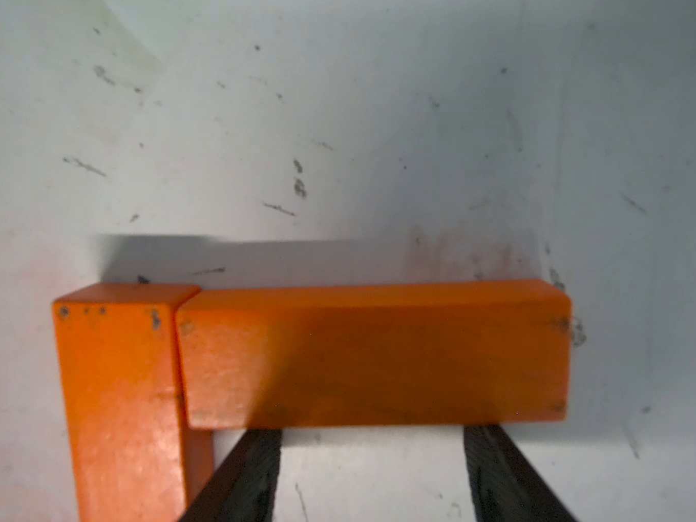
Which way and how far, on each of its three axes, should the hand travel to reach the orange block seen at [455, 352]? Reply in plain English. 2.0 centimeters right, 3.0 centimeters up and 0.5 centimeters back to get there.
